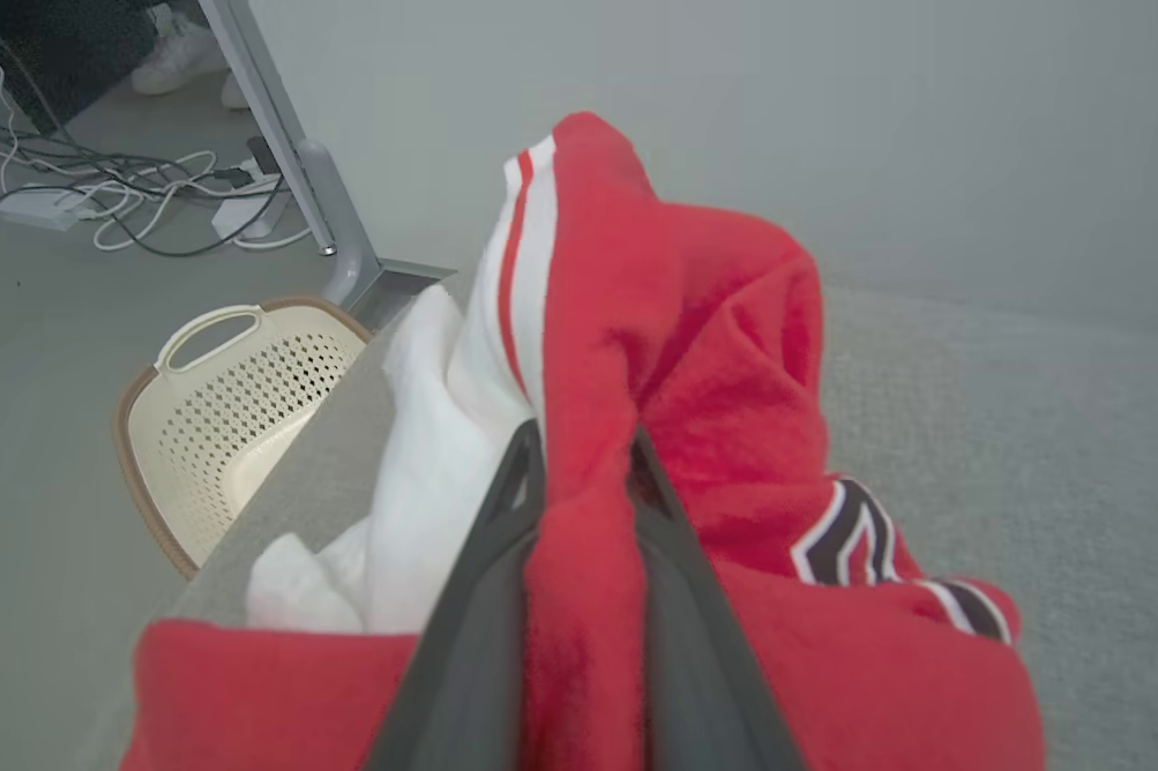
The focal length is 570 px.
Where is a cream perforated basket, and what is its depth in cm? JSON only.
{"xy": [228, 403], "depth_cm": 62.5}
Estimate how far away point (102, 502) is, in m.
0.663
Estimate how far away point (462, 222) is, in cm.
65.9
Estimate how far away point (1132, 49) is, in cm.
34.5
